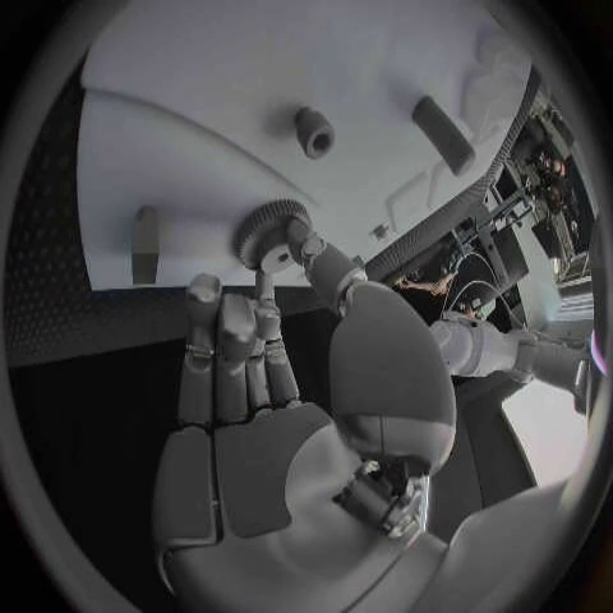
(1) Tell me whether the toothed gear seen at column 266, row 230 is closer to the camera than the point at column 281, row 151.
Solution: no
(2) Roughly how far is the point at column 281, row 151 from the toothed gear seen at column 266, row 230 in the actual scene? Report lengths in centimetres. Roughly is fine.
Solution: 6 cm
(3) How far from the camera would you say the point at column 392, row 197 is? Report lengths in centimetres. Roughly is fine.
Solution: 16 cm
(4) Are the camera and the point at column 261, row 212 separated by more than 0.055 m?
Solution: yes
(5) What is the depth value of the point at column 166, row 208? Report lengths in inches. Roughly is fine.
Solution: 3 in
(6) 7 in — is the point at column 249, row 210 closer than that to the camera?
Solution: yes
